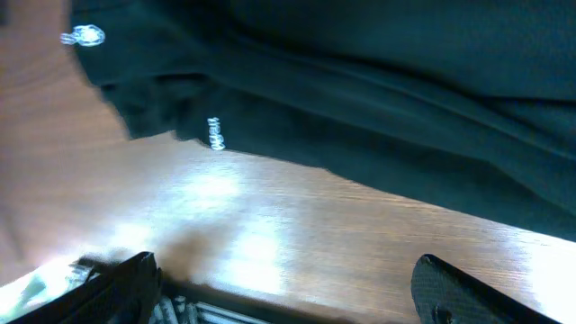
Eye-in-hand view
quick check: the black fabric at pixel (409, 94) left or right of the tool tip Pretty sure it's right.
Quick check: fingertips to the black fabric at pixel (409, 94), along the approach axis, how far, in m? 0.106 metres forward.
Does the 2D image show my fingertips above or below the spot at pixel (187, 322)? In the 2D image, the fingertips are above the spot at pixel (187, 322).
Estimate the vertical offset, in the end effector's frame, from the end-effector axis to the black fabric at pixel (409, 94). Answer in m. It's 0.034 metres up in the gripper's frame.
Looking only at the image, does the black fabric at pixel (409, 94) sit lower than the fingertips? No.
